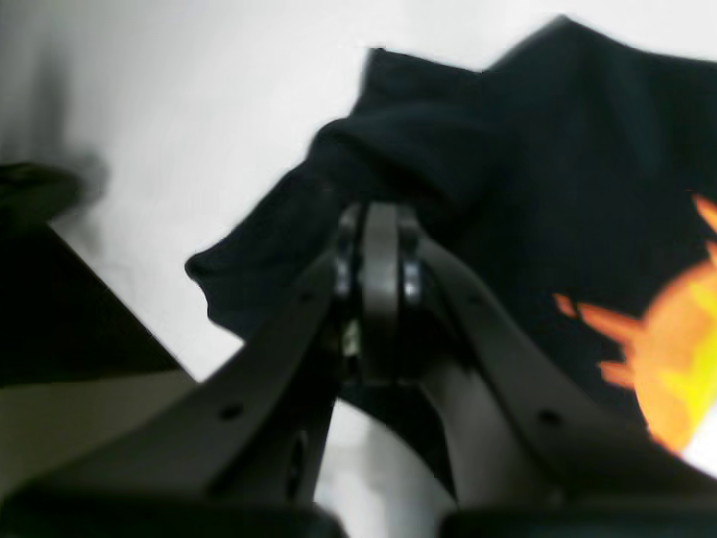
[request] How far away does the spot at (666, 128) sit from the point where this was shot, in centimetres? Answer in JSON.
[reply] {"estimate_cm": 17.5}
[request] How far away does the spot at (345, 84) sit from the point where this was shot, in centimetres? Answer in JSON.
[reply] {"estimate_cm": 25.8}
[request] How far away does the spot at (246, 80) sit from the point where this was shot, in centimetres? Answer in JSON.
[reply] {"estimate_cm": 29.8}
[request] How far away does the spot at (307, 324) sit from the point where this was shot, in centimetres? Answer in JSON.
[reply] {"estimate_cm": 7.9}
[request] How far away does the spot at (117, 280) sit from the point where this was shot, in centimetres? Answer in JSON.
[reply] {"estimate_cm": 34.4}
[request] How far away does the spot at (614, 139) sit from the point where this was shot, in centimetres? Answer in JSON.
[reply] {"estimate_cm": 18.4}
